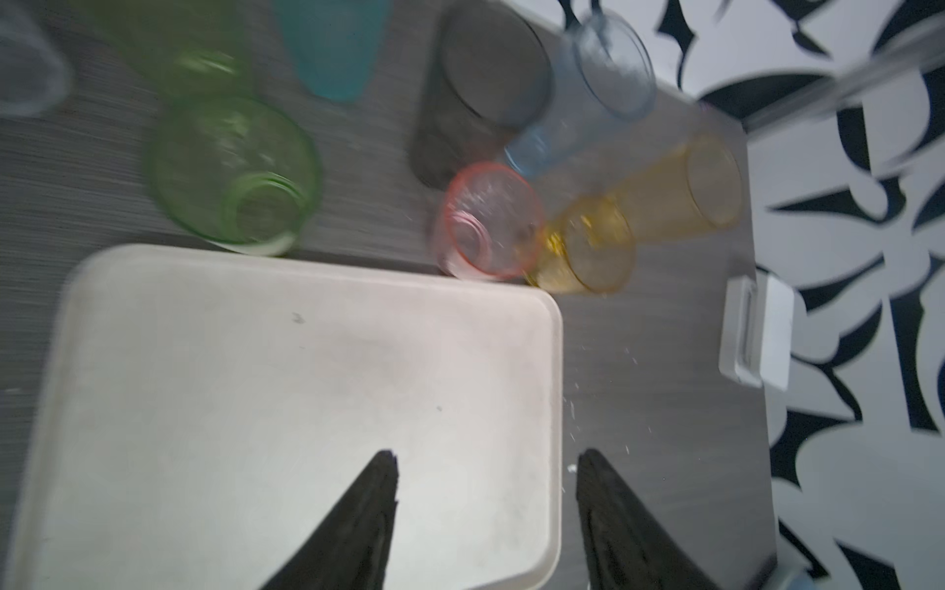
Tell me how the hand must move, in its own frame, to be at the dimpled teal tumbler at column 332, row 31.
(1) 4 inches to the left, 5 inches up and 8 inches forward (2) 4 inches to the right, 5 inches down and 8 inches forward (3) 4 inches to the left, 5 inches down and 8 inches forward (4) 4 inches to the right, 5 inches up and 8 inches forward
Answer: (1) 4 inches to the left, 5 inches up and 8 inches forward
